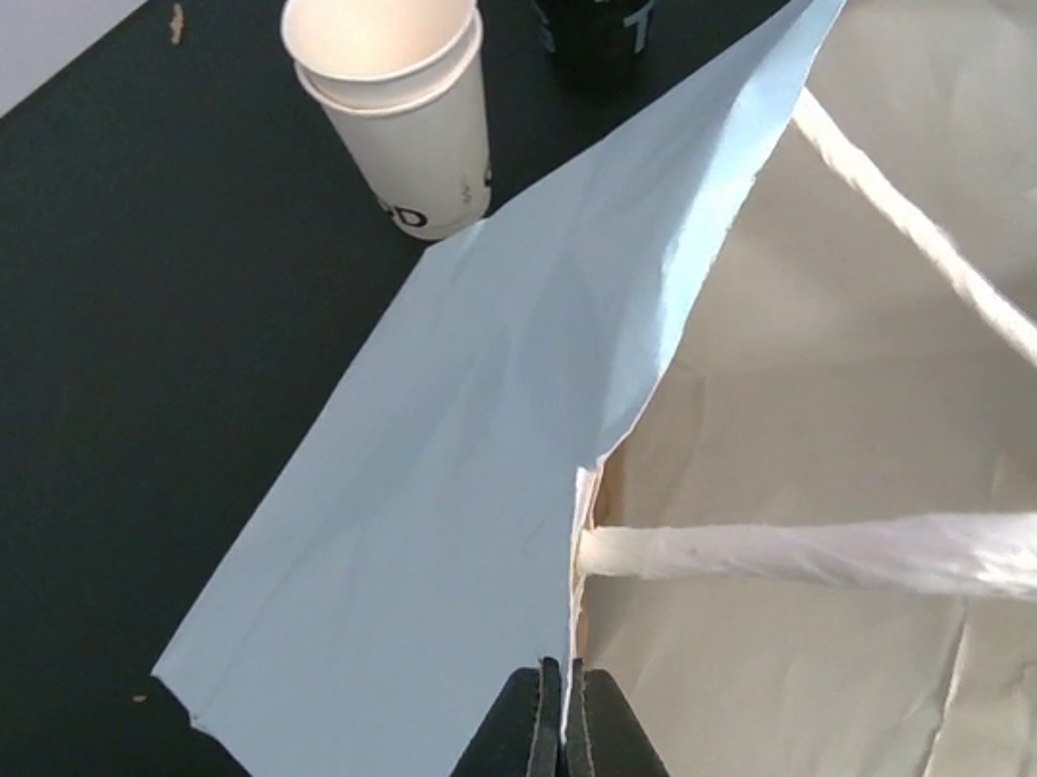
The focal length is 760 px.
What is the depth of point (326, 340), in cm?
41.7
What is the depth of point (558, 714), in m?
0.077
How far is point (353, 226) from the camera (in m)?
0.444
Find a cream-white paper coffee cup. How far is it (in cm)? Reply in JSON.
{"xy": [386, 51], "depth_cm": 36.9}
